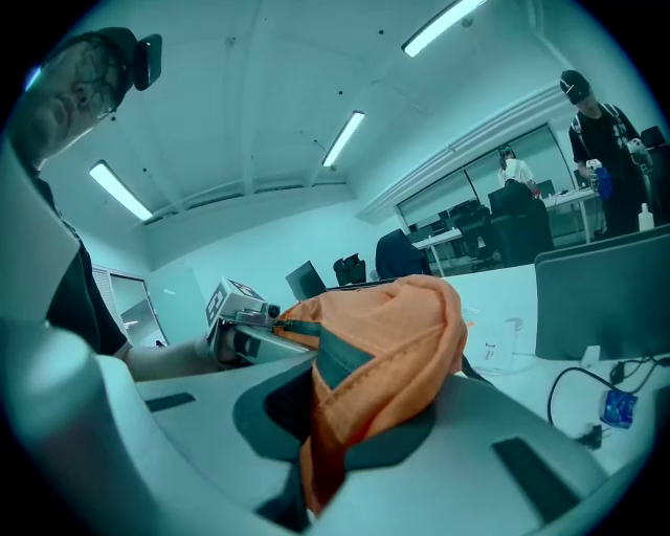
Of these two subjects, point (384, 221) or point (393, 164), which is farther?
point (384, 221)

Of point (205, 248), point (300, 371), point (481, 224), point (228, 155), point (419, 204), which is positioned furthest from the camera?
point (419, 204)

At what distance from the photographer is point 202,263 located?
2226mm

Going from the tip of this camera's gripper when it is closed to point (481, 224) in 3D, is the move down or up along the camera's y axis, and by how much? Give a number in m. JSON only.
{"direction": "up", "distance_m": 0.669}

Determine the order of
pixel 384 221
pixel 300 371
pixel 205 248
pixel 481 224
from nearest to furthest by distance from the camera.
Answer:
pixel 300 371, pixel 481 224, pixel 205 248, pixel 384 221

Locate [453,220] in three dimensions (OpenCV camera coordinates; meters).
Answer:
(1.639, -0.723, 1.905)

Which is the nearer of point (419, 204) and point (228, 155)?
point (228, 155)

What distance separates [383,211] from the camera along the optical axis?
3.58m

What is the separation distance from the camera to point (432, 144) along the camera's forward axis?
198.1 centimetres

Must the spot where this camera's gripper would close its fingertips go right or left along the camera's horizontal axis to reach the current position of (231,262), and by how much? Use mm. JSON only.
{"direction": "left", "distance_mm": 1820}

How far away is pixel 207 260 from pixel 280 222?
1484 millimetres

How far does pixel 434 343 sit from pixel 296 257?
9.657ft

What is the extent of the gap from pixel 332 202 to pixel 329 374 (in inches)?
148.36

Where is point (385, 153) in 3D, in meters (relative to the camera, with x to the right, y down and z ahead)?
(0.946, -2.352, 2.667)

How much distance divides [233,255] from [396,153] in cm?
352.7

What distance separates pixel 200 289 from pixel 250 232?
4.313ft

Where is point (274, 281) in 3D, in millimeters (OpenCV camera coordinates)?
(-1097, 172, 2629)

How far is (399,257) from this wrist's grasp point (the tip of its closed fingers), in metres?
1.20

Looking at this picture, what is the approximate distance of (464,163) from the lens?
1984 millimetres

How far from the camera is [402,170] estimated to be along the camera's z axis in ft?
8.50

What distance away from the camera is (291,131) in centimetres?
196.0

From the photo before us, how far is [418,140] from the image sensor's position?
2.12 m

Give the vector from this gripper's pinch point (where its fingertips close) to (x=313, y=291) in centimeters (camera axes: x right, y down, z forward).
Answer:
(-11.3, 4.6, 65.6)

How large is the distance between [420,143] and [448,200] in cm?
116.7

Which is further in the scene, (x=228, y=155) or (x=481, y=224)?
(x=228, y=155)

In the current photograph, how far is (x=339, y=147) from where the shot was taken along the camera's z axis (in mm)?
2057

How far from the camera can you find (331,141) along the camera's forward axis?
2.45m
